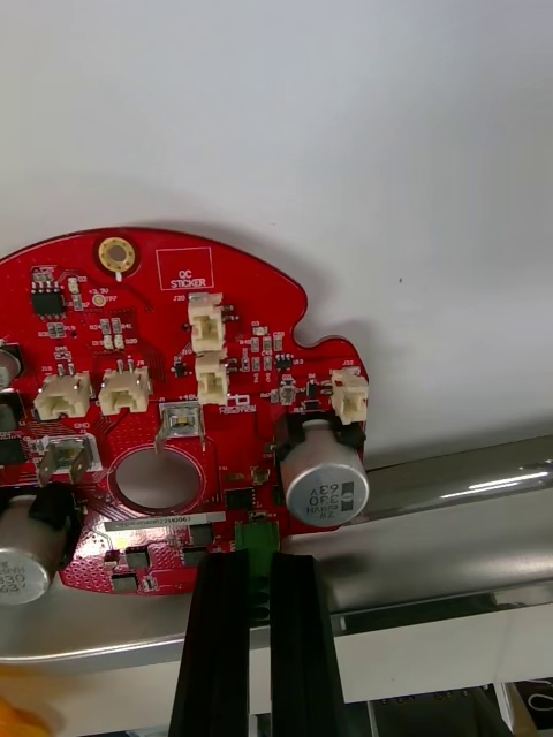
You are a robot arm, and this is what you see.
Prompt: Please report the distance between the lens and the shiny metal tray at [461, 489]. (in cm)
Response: 11.8 cm

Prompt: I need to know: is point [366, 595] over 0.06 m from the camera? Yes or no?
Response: Yes

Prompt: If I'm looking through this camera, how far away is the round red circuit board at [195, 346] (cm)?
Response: 8.5 cm

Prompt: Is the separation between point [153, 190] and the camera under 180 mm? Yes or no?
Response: Yes

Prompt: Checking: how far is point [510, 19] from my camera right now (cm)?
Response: 7.1 cm

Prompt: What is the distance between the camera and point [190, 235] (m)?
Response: 0.082 m

